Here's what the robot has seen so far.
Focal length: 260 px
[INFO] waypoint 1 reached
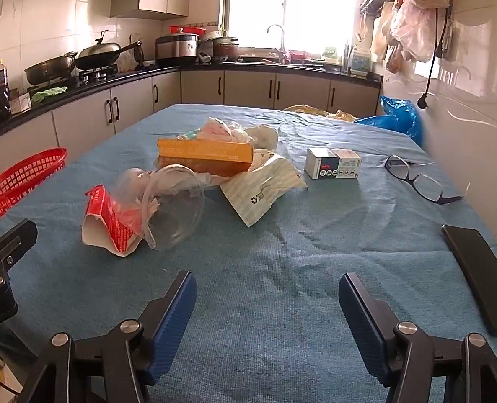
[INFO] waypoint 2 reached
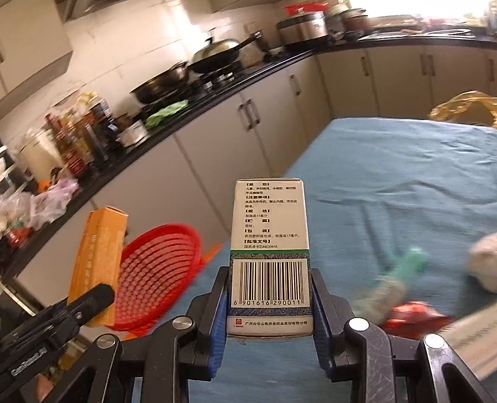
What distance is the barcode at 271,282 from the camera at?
approx. 10.0 centimetres
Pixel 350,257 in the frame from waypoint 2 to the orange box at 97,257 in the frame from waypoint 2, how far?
approx. 24.4 centimetres
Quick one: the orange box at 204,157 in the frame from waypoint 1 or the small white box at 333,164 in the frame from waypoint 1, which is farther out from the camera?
the small white box
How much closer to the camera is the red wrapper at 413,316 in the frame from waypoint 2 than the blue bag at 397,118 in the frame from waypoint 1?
71.5 centimetres
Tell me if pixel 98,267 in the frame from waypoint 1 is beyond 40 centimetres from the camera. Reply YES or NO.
NO
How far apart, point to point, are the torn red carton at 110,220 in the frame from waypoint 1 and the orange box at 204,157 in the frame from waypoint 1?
approx. 11.5 centimetres
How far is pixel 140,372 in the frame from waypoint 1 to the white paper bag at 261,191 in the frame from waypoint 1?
approx. 22.2 centimetres
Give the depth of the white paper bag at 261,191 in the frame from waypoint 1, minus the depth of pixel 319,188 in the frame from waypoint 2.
-9.8 centimetres
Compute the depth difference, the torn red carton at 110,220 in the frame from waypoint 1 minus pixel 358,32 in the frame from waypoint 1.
approx. -138.1 centimetres
